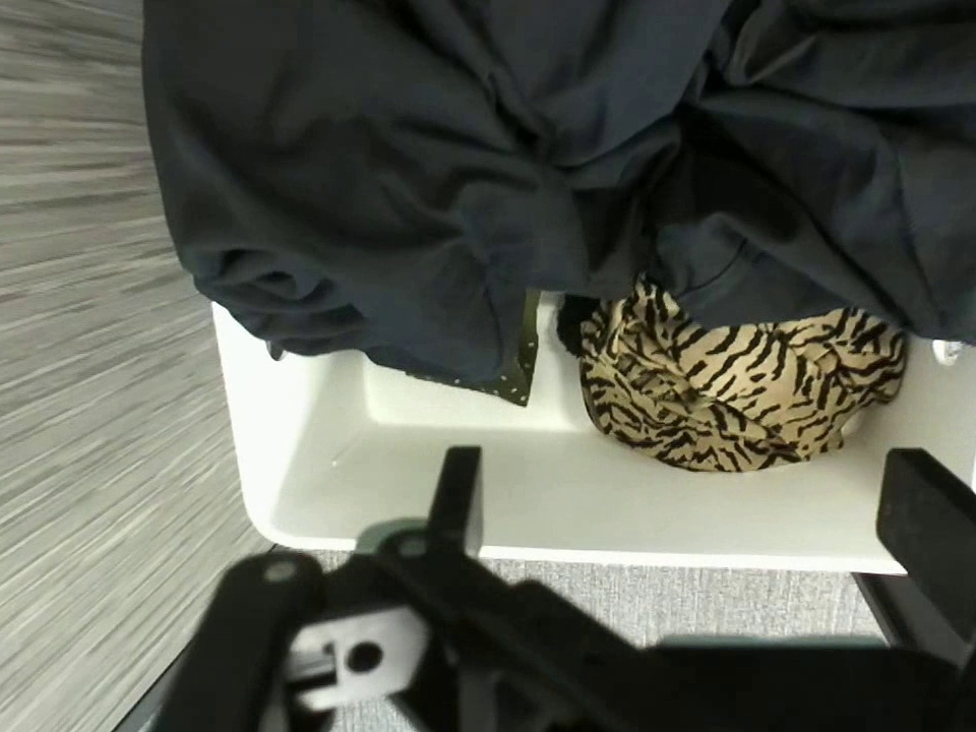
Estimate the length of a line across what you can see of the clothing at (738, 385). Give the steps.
Actual size ≈ 17.7 cm
Edges: (580, 365), (874, 403)
Apparent size = √((874 − 580)² + (403 − 365)²) = 296 px
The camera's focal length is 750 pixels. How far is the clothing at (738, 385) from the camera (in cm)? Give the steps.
Distance = focal length × actual size / apparent size = 750 × 17.7 / 296 = 44.8 cm
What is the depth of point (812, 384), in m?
0.43
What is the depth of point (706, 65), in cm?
31.1
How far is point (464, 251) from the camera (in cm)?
31.0
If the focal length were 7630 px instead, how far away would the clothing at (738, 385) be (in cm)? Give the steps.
Distance = focal length × actual size / apparent size = 7630 × 17.7 / 296 = 456.3 cm
